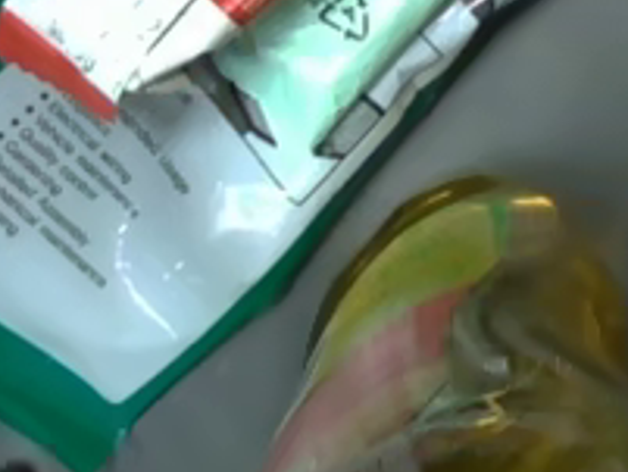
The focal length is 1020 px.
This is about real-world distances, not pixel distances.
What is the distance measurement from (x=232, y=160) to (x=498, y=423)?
10.7cm

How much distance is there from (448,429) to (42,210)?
0.406ft

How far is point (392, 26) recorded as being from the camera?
16.9 cm

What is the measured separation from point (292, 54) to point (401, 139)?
35mm

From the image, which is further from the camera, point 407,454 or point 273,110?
point 273,110

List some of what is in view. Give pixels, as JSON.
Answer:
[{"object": "crinkly clear packet", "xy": [479, 439]}]

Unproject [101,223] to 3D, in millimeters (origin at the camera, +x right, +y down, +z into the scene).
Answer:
(-38, -3, 202)

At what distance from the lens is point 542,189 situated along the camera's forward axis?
0.200m

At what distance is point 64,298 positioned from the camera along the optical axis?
207 mm

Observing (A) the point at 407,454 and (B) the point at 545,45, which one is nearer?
(A) the point at 407,454

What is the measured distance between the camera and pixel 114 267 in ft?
0.670

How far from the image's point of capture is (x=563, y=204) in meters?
0.200

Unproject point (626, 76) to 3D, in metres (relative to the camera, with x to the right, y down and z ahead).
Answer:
(0.060, -0.031, 0.190)

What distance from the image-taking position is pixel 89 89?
170mm

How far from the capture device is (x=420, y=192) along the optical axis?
20.2 cm

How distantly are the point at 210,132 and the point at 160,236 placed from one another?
0.073 feet

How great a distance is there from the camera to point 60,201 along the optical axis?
20.2cm

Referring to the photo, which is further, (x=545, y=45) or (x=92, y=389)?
(x=92, y=389)
